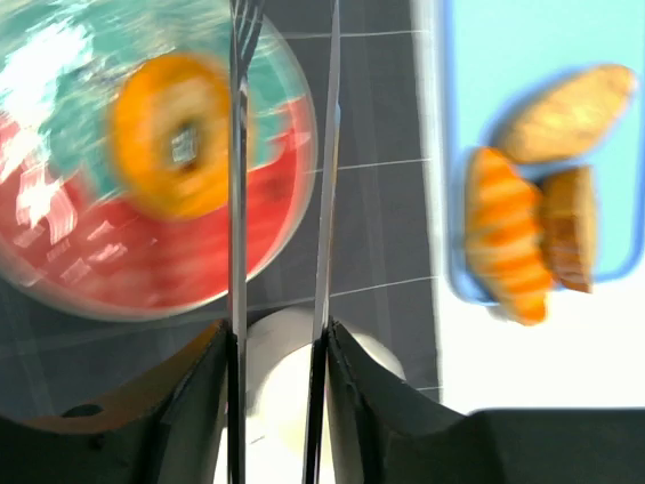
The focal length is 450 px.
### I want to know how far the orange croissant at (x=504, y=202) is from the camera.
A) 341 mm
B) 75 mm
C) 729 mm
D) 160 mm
A

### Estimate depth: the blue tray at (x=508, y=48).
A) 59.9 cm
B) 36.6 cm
B

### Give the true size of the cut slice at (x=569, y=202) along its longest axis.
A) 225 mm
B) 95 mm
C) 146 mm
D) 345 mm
B

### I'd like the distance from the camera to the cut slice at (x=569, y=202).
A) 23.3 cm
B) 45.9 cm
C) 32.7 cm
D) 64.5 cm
C

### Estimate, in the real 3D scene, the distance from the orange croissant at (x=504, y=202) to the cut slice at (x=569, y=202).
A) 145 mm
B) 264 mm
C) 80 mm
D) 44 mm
D

